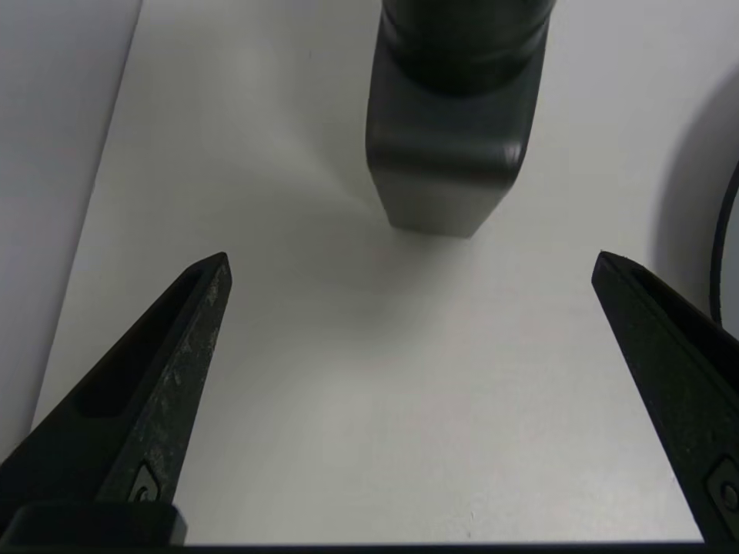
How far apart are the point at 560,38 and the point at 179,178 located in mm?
172

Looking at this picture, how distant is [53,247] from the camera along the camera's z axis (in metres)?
0.21

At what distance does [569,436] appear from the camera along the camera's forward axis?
0.20 meters

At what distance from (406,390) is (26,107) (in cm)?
18.2

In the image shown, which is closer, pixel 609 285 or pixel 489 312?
pixel 609 285

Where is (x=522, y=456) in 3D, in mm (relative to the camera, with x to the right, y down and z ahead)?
(61, 72, 199)

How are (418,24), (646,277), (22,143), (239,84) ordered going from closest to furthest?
(418,24), (646,277), (22,143), (239,84)

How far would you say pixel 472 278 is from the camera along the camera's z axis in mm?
203

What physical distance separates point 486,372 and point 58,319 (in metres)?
0.19

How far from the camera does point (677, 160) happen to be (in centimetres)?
19.7

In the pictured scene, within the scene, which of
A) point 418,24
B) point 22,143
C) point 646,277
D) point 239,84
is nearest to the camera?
point 418,24

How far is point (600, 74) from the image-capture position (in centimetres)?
20.1

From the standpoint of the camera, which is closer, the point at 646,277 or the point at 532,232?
the point at 646,277

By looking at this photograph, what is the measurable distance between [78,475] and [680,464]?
97 millimetres

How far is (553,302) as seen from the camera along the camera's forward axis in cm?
20.0

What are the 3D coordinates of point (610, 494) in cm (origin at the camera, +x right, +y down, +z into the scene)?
(9.4, 8.5, 19.5)

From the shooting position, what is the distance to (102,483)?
0.06 m

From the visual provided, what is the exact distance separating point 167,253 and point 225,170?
44mm

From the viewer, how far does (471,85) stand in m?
0.10

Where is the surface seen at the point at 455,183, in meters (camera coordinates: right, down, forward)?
(0.019, -0.021, 0.110)

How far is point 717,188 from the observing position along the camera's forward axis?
195 millimetres

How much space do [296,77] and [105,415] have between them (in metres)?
0.18
